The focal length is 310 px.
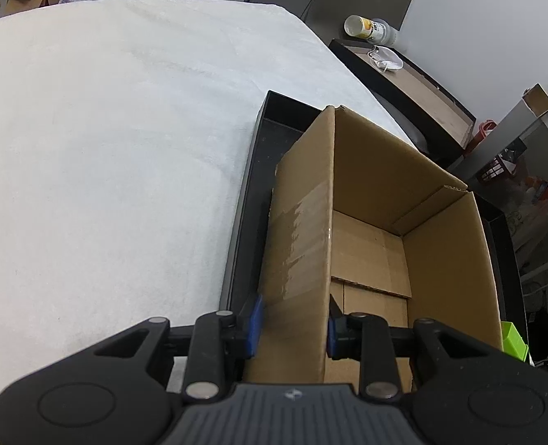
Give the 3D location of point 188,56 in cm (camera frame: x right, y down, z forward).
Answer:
(-11.2, -21.2, 34.3)

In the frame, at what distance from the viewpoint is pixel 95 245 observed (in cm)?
19.0

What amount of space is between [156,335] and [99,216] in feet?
0.51

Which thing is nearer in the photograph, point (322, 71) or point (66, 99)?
point (66, 99)

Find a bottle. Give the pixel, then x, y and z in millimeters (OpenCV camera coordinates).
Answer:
[371, 29], at (253, -520, 679)

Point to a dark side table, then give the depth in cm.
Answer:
[410, 81], 75.2 cm

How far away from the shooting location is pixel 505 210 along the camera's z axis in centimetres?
61.9

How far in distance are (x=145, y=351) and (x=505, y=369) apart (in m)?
0.09

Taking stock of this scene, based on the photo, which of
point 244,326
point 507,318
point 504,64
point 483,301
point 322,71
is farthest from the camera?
point 504,64

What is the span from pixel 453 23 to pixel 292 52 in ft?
2.19

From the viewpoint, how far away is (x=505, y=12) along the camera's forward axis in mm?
540

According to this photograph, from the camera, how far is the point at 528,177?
591mm

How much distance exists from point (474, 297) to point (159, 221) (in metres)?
0.24

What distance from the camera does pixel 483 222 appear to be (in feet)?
1.37

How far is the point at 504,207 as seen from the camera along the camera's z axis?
0.62m

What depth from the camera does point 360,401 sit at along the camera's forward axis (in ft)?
0.18

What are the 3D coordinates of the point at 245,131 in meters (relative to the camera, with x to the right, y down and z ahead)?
(-0.030, -0.094, 0.308)

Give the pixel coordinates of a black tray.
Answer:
[250, 184]

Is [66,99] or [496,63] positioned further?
[496,63]

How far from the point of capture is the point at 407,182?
0.24 meters
